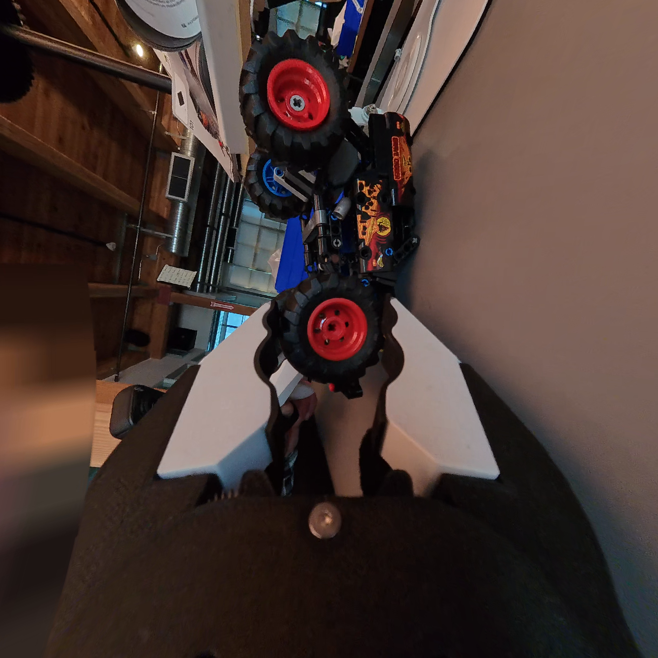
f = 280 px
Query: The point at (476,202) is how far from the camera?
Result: The camera sees the point at (476,202) at a depth of 13.4 cm.
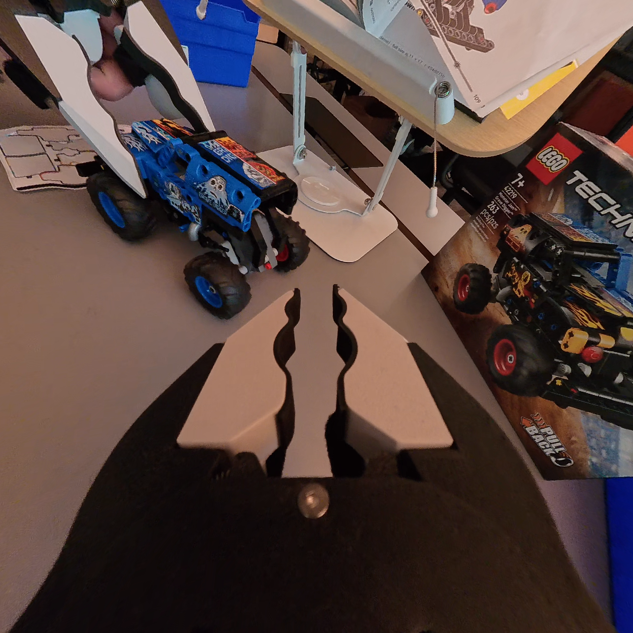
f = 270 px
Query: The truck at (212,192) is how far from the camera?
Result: The camera sees the truck at (212,192) at a depth of 18.3 cm.
